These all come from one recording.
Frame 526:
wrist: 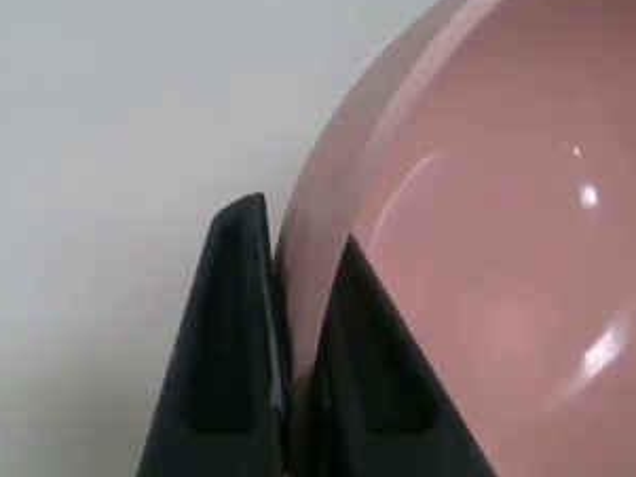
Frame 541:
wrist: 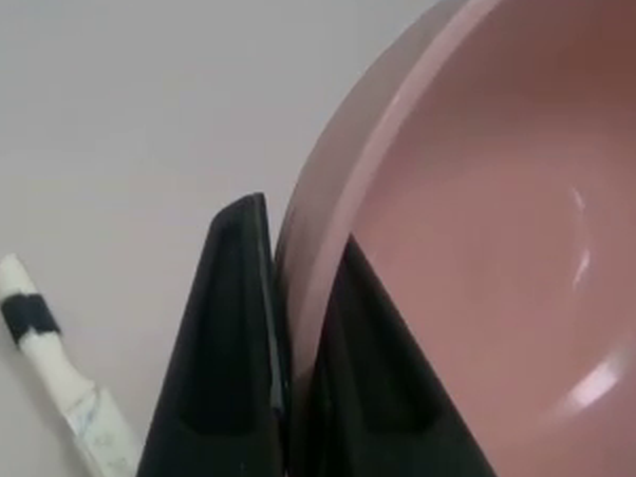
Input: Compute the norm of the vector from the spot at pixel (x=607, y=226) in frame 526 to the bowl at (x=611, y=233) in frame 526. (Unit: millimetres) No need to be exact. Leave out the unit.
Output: 2
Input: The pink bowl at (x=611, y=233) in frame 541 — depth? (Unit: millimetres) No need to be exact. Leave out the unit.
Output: 167
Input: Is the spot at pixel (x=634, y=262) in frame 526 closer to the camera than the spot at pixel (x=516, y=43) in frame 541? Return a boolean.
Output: false
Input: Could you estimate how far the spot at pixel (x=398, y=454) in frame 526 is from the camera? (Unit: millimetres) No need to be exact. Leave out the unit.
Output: 74
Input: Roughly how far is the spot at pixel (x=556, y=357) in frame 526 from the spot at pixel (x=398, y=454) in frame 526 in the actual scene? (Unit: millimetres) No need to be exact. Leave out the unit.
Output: 105
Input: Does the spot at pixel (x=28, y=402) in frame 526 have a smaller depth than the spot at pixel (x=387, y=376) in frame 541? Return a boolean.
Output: false
